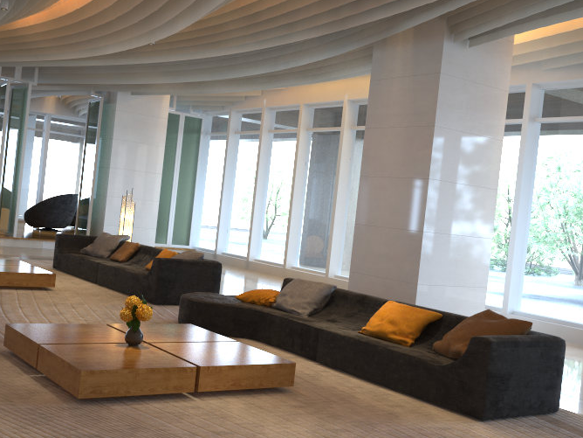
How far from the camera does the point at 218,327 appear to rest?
302 inches

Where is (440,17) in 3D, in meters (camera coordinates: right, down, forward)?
(1.75, -2.36, 9.11)

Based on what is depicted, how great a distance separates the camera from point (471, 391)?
210 inches

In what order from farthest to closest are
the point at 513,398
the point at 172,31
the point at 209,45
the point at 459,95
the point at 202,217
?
the point at 202,217, the point at 209,45, the point at 172,31, the point at 459,95, the point at 513,398

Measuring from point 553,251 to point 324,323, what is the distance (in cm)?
484

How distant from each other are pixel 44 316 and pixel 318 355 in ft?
9.49

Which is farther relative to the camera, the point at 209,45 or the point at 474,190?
the point at 209,45

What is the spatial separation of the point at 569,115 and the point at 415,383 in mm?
6305

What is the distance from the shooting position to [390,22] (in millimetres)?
9033

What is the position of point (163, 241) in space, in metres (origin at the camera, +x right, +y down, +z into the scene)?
(-3.01, 0.54, 18.26)

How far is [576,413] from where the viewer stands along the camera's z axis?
232 inches

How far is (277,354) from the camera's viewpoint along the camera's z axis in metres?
7.03

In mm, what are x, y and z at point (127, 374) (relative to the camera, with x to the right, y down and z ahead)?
(-1018, 967, 4823)

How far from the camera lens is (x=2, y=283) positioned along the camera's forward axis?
370 inches

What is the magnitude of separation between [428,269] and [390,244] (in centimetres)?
60

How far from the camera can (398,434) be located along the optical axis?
15.6ft

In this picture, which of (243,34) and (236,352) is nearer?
(236,352)

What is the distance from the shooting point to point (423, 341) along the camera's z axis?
257 inches

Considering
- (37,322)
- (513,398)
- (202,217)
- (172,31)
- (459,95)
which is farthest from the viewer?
(202,217)

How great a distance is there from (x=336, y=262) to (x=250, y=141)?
13.9ft

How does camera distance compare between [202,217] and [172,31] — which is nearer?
[172,31]

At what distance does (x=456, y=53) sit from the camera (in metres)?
9.21

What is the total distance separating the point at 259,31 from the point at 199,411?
22.4 ft
